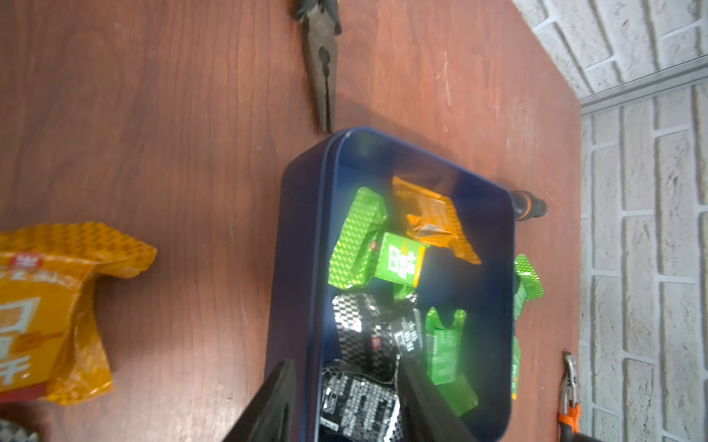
Input: Quick one: lateral offset from the jaws to the black packet at 364,333?
Output: right by 10 mm
Input: At what distance from the camera does the black packet at 364,333 appear?
Output: approx. 168 mm
